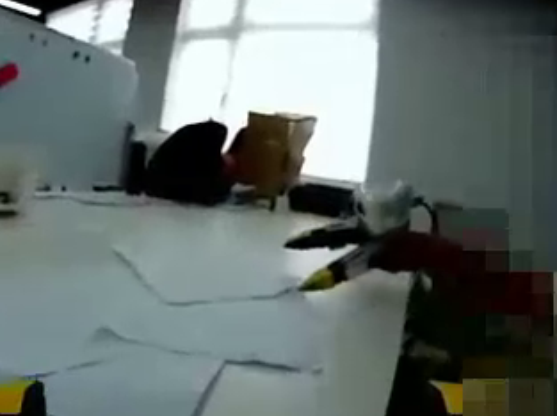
[request] What's the range from the camera to the surface at (250,80)? Report lengths in feet. Digits only.
[reply] 9.4
[request] From where the camera sits, does the surface at (344,120) lie nearer than the surface at (356,237)? Reply YES or NO.
[reply] NO
[request] What's the spatial distance between the surface at (344,120) and the surface at (139,107)? Report lengths in feet. Digits only.
[reply] 6.2
